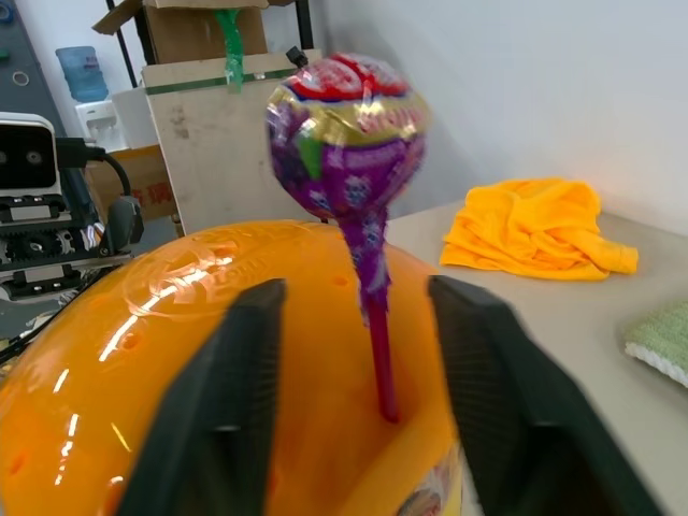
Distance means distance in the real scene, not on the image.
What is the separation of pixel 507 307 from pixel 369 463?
0.059 m

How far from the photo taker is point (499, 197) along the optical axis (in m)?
0.572

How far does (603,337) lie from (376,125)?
40.0cm

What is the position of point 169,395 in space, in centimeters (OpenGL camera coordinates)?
(-2.6, -2.1, -6.5)

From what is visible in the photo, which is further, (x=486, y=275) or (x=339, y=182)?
(x=486, y=275)

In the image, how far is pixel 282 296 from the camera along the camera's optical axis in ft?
0.318

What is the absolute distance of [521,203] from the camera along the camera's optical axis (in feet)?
1.734

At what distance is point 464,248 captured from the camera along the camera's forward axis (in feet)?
1.888

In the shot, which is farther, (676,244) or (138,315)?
(676,244)

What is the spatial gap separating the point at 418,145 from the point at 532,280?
0.481 m

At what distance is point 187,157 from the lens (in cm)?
93.9

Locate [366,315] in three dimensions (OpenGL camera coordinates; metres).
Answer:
(0.007, -0.014, -0.103)

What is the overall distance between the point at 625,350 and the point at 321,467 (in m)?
0.360

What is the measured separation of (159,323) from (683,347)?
1.267 feet

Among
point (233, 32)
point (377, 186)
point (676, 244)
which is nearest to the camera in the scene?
point (377, 186)

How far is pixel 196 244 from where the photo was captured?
167 millimetres

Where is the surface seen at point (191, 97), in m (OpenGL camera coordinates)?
(-0.311, 0.341, -0.903)

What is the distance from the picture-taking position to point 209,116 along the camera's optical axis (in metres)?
0.928

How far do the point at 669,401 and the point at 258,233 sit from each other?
333mm

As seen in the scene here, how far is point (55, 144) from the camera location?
23.3 cm

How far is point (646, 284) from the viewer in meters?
0.462

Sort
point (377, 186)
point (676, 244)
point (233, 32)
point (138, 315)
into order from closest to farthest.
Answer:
point (377, 186)
point (138, 315)
point (676, 244)
point (233, 32)
